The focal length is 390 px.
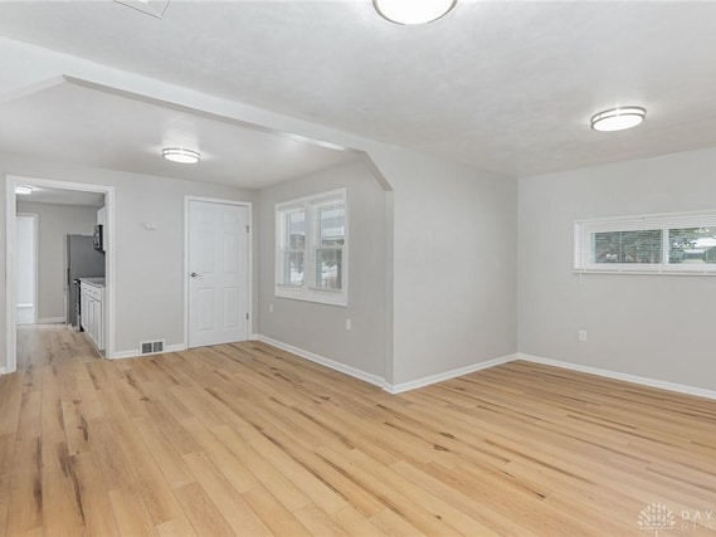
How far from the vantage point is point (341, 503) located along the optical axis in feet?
6.66

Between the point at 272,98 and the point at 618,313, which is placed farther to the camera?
the point at 618,313

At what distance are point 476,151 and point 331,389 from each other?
278cm

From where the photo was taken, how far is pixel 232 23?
1831 millimetres

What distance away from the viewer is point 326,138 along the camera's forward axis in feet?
10.5

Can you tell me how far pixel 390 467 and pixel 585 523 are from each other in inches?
41.6

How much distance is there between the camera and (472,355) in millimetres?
4478

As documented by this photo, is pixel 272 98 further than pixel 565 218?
No

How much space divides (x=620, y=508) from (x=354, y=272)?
306 cm

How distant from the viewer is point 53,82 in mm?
2123

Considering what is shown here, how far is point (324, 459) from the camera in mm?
2481

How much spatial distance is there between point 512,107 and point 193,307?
15.9ft

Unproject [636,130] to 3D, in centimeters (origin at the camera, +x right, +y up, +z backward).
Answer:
(231, 115, -311)

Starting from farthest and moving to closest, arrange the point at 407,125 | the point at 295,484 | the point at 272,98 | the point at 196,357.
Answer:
the point at 196,357 > the point at 407,125 > the point at 272,98 > the point at 295,484

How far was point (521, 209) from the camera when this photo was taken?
5.02 metres

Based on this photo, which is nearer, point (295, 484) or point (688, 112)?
point (295, 484)

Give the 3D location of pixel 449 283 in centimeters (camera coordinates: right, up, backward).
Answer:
(103, -17, -425)

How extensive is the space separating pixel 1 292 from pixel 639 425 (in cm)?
632

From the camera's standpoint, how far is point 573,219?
450 centimetres

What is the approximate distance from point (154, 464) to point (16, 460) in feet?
2.84

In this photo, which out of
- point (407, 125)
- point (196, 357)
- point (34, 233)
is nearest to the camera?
point (407, 125)

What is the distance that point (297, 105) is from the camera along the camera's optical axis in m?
2.74

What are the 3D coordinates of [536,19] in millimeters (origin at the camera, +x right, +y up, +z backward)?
(816, 1133, -1725)
